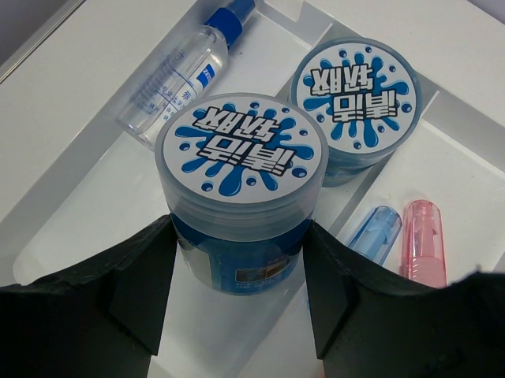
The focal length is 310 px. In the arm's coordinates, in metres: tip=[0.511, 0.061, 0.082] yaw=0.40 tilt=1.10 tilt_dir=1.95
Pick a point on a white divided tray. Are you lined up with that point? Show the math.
White divided tray: pixel (218, 335)
Going straight down, the gripper lands at: (239, 226)
Error right in the picture ~ -0.013 m
Error up in the picture ~ -0.063 m
Picture right, in the arm's axes = (cos(yaw), sin(yaw)) = (cos(0.40), sin(0.40)) = (0.921, 0.389)
Picture up, in the arm's axes = (-sin(yaw), cos(yaw)) = (-0.389, 0.921)
Move = error right * picture right + error up * picture up = -0.013 * (0.921, 0.389) + (-0.063) * (-0.389, 0.921) = (0.013, -0.063) m
Goal = tip + move = (0.511, 0.061) + (0.013, -0.063) = (0.524, -0.002) m
Distance to move = sqrt(0.013**2 + (-0.063)**2) = 0.064 m
Lined up (within 0.02 m)? 0.064 >= 0.02, so no
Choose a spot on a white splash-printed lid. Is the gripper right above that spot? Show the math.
White splash-printed lid: pixel (242, 157)
Going straight down, the gripper lands at: (239, 226)
Error right in the picture ~ 0.001 m
Error up in the picture ~ 0.018 m
Picture right, in the arm's axes = (cos(yaw), sin(yaw)) = (cos(0.40), sin(0.40)) = (0.921, 0.389)
Picture up, in the arm's axes = (-sin(yaw), cos(yaw)) = (-0.389, 0.921)
Move = error right * picture right + error up * picture up = 0.001 * (0.921, 0.389) + 0.018 * (-0.389, 0.921) = (-0.006, 0.017) m
Goal = tip + move = (0.511, 0.061) + (-0.006, 0.017) = (0.505, 0.078) m
Distance to move = sqrt((-0.006)**2 + 0.017**2) = 0.018 m
Lined up (within 0.02 m)? 0.018 < 0.02, so yes
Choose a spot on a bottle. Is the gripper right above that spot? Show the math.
Bottle: pixel (186, 72)
Going straight down, the gripper lands at: (239, 226)
Error right in the picture ~ -0.037 m
Error up in the picture ~ 0.103 m
Picture right, in the arm's axes = (cos(yaw), sin(yaw)) = (cos(0.40), sin(0.40)) = (0.921, 0.389)
Picture up, in the arm's axes = (-sin(yaw), cos(yaw)) = (-0.389, 0.921)
Move = error right * picture right + error up * picture up = -0.037 * (0.921, 0.389) + 0.103 * (-0.389, 0.921) = (-0.074, 0.080) m
Goal = tip + move = (0.511, 0.061) + (-0.074, 0.080) = (0.437, 0.141) m
Distance to move = sqrt((-0.074)**2 + 0.080**2) = 0.109 m
Lined up (within 0.02 m)? 0.109 >= 0.02, so no
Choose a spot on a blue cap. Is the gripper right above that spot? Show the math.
Blue cap: pixel (229, 19)
Going straight down, the gripper lands at: (239, 226)
Error right in the picture ~ -0.009 m
Error up in the picture ~ 0.142 m
Picture right, in the arm's axes = (cos(yaw), sin(yaw)) = (cos(0.40), sin(0.40)) = (0.921, 0.389)
Picture up, in the arm's axes = (-sin(yaw), cos(yaw)) = (-0.389, 0.921)
Move = error right * picture right + error up * picture up = -0.009 * (0.921, 0.389) + 0.142 * (-0.389, 0.921) = (-0.064, 0.127) m
Goal = tip + move = (0.511, 0.061) + (-0.064, 0.127) = (0.447, 0.188) m
Distance to move = sqrt((-0.064)**2 + 0.127**2) = 0.142 m
Lined up (within 0.02 m)? 0.142 >= 0.02, so no
